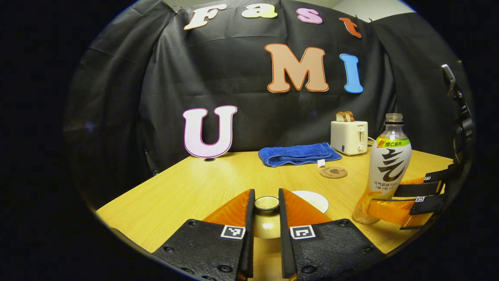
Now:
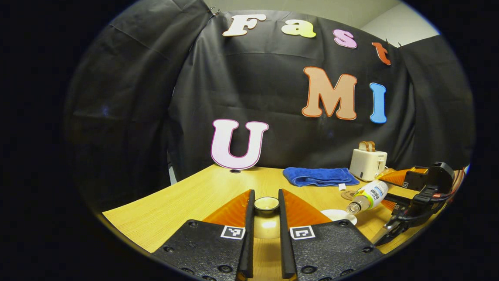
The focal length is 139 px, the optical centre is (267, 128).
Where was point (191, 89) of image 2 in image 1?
[158, 85]
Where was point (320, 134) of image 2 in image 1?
[291, 109]
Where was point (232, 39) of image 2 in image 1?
[193, 31]
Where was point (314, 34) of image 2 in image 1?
[275, 14]
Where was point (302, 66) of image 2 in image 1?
[263, 45]
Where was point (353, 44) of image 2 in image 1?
[318, 20]
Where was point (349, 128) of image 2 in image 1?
[323, 101]
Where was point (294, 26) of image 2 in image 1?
[255, 10]
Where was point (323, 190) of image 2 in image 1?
[300, 169]
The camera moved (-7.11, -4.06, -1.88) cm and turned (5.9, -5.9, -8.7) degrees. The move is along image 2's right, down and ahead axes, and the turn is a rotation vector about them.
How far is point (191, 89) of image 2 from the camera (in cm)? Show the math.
Same point in image 1: (158, 85)
Lens distortion: too large to triangulate
Depth ≈ 60.6 cm
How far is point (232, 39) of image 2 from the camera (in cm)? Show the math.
Same point in image 1: (193, 31)
Lens distortion: too large to triangulate
Depth ≈ 70.9 cm
